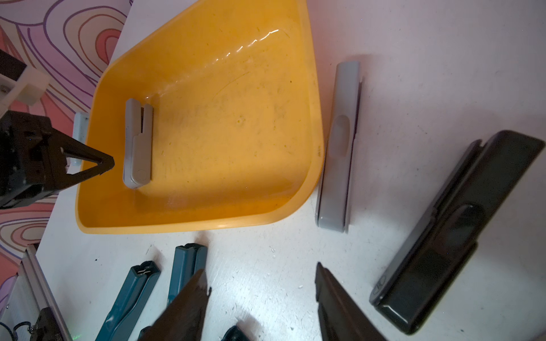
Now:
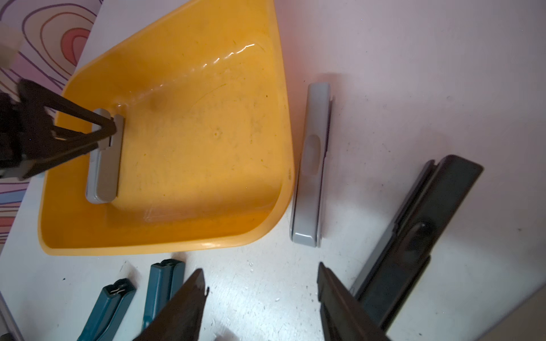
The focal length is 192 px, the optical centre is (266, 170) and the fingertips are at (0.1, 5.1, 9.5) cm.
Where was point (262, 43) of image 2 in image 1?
[286, 28]
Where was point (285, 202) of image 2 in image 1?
[311, 184]
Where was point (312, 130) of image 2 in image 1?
[341, 110]
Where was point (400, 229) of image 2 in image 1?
[440, 214]
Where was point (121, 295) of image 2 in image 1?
[147, 276]
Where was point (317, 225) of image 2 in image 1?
[345, 211]
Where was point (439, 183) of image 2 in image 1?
[488, 162]
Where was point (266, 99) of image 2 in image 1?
[290, 84]
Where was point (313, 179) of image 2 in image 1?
[342, 161]
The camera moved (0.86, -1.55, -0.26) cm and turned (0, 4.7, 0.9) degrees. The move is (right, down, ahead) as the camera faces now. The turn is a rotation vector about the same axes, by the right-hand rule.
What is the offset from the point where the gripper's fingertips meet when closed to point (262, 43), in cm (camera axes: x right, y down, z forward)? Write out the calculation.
In image 1: (286, 28)
Lens distortion: small, but non-square pixels can throw off triangulation
Estimated depth ≈ 24.5 cm
Right of the camera ≈ -0.5 cm
Down from the camera ≈ -15.2 cm
From the fingertips = (right, down, depth) - fingertips = (-0.5, -15.2, 24.5) - (0.1, 5.1, 9.5) = (-0.6, -20.3, 15.0) cm
Between the fingers? no
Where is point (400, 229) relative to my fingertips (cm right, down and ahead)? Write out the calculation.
In image 1: (440, 214)
Lens distortion: small
Corrected for the turn = (440, 214) rotated by (0, -4.7, -0.9) degrees = (414, 209)
Shift in y = 209 - 229 = -20 px
Pixels from centre = 209 - 170 = 39 px
Depth = (focal length × move down - pixels from centre × move ahead) / shift = (192 × (-1.55) - 39 × (-0.26)) / (-20) = (-297.6 - (-10.14)) / (-20) = -287.46 / (-20) = 14.4 cm
Right of the camera ≈ 10.1 cm
Down from the camera ≈ 4.2 cm
From the fingertips = (right, down, depth) - fingertips = (10.1, 4.2, 14.4) - (0.1, 5.1, 9.5) = (10.0, -0.9, 4.9) cm
Between the fingers? no
